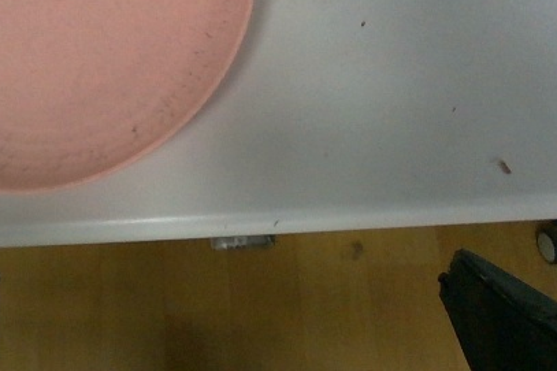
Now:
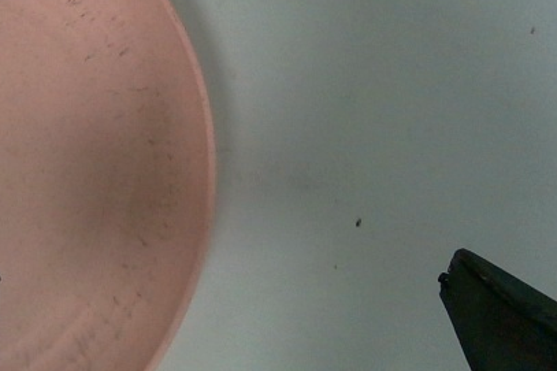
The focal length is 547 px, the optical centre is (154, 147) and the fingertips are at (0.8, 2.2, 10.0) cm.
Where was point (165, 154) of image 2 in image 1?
out of view
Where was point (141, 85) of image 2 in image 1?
out of view
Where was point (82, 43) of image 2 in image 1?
out of view
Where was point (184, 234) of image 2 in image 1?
[235, 25]
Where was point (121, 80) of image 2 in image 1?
out of view
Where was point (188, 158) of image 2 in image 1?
out of view
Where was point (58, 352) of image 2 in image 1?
[151, 108]
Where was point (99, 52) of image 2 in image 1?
out of view
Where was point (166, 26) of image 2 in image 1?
out of view
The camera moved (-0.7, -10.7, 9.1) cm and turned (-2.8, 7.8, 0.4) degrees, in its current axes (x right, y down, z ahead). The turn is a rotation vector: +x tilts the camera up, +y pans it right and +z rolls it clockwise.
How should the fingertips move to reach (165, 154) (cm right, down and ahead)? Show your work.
Match in image 1: out of view, so can't triangulate
Depth ≈ 19.8 cm
Right of the camera = (x − centre x) × depth / focal length = (165 − 154) × 19.8 / 547 = 0.4 cm
Down from the camera = (y − centre y) × depth / focal length = (154 − 147) × 19.8 / 547 = 0.3 cm
Offset = (right, down, depth) − fingertips = (0.4, 0.3, 19.8) − (0.8, 2.2, 10.0) = (-0.4, -1.9, 9.8) cm
Between the fingers? no
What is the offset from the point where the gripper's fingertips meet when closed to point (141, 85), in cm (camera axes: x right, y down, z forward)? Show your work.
Match in image 1: out of view, so can't triangulate
Depth ≈ 20.5 cm
Right of the camera = (x − centre x) × depth / focal length = (141 − 154) × 20.5 / 547 = -0.5 cm
Down from the camera = (y − centre y) × depth / focal length = (85 − 147) × 20.5 / 547 = -2.3 cm
Offset = (right, down, depth) − fingertips = (-0.5, -2.3, 20.5) − (0.8, 2.2, 10.0) = (-1.3, -4.5, 10.5) cm
Between the fingers? no
